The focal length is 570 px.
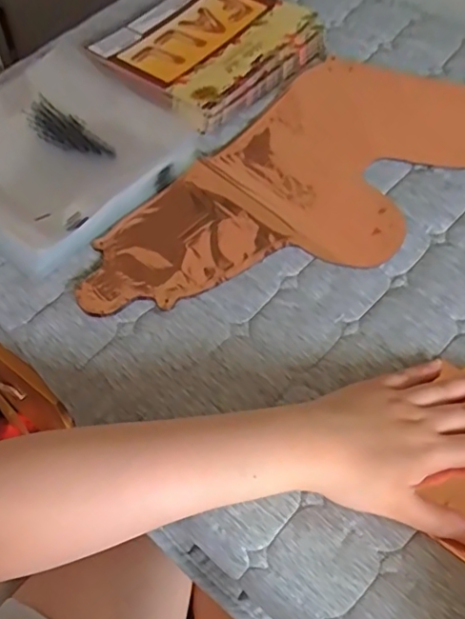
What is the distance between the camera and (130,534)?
0.354 meters

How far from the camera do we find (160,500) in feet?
1.112

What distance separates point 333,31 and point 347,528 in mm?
560

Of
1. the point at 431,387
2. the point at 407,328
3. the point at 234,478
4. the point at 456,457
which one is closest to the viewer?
the point at 234,478

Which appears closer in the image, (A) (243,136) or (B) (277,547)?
(B) (277,547)

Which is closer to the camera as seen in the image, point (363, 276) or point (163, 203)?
point (363, 276)

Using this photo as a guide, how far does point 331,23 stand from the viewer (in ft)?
2.374

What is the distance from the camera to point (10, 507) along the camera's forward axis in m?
0.319

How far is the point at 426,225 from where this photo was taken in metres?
0.538

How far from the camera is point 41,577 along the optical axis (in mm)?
553

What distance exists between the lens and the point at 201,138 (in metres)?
0.596

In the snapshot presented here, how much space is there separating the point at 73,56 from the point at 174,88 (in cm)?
13.4

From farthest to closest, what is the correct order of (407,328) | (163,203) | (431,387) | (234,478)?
1. (163,203)
2. (407,328)
3. (431,387)
4. (234,478)

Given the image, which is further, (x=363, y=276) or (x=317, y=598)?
(x=363, y=276)

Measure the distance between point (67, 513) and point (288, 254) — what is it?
0.291 m

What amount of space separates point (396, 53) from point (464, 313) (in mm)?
345

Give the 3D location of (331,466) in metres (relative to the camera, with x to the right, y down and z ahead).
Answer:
(0.062, 0.101, 0.351)

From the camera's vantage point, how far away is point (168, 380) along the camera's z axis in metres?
0.433

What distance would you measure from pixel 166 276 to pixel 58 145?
7.74 inches

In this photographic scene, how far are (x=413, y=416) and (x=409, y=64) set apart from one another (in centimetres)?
44.0

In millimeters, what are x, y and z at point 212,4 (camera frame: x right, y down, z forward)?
(-26, -331, 710)

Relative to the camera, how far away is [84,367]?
1.462 feet

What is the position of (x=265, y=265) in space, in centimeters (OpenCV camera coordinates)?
(2.7, -3.3, 50.4)
